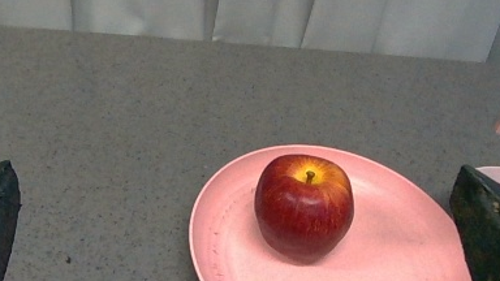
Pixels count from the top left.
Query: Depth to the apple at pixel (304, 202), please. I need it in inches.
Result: 15.4 in
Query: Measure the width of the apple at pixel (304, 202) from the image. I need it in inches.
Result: 3.0 in
